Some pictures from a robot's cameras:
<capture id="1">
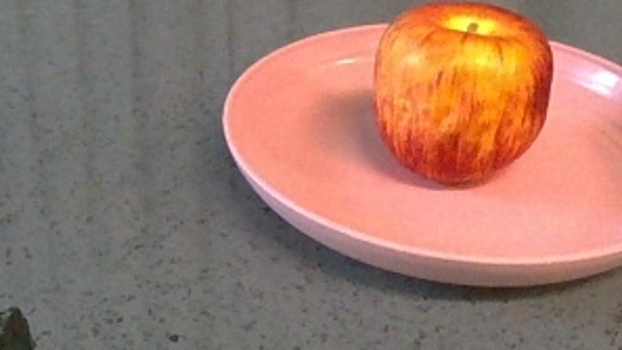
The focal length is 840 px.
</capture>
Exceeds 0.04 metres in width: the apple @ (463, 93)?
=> Yes
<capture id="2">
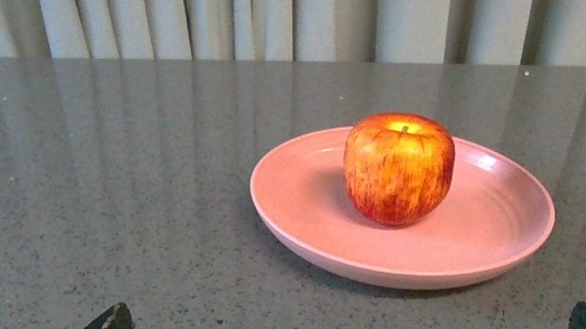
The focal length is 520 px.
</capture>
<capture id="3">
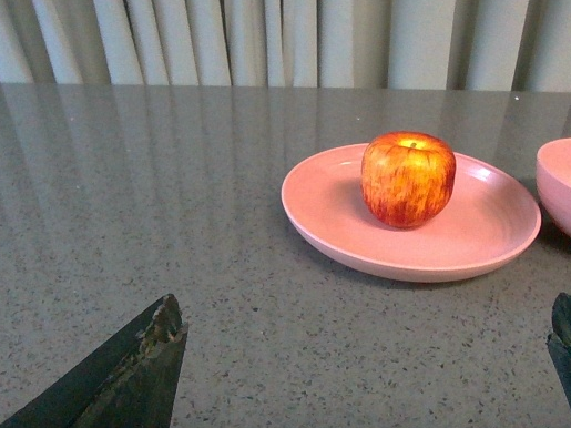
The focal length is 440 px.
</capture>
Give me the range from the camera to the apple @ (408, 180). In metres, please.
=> Estimated at 0.302 metres.
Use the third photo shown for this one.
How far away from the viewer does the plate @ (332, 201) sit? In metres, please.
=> Depth: 0.369 metres.
